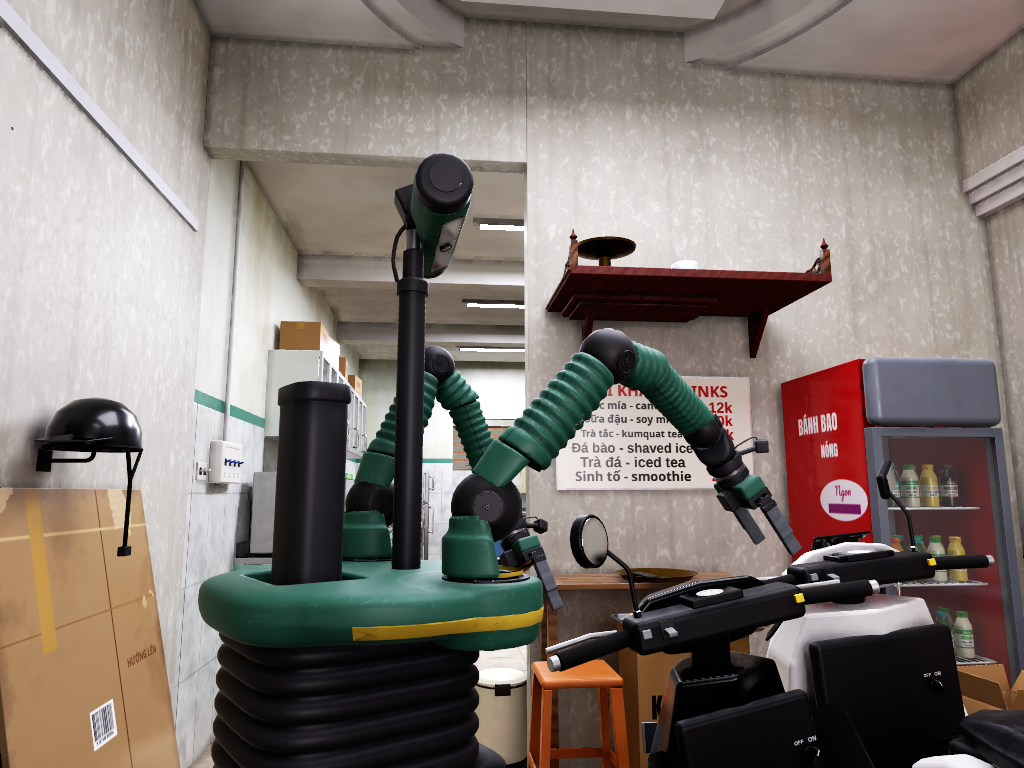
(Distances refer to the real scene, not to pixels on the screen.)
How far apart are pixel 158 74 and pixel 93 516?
5.473 feet

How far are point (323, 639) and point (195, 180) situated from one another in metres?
2.735

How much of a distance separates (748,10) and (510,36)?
114.3 cm

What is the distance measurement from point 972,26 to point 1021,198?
0.824m

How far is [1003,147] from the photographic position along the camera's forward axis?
3.270 metres

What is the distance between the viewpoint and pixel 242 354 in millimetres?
3811

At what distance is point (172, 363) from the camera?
281.1 cm

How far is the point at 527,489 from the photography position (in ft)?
10.150

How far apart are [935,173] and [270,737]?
12.818ft

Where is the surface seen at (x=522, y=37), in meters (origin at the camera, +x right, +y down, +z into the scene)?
(0.051, -1.697, 3.383)

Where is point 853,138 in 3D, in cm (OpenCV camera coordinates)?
(172.7, -124.1, 349.3)

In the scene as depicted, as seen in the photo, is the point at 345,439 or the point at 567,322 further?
the point at 567,322

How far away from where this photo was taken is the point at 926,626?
1709mm

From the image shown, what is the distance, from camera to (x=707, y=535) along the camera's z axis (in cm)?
309.7

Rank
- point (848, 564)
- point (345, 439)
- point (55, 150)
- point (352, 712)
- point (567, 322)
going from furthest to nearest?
point (567, 322)
point (55, 150)
point (848, 564)
point (345, 439)
point (352, 712)

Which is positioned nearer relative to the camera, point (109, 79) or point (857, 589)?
point (857, 589)

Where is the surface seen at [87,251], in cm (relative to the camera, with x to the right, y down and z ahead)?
(-130.3, -40.7, 212.1)

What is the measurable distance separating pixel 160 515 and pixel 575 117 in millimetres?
2552

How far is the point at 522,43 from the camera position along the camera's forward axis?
11.083 ft

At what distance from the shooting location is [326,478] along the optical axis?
1050 millimetres

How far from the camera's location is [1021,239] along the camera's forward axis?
10.764ft

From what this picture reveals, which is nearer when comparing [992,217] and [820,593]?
[820,593]

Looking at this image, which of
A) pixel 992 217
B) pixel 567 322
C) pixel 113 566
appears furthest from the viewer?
pixel 992 217
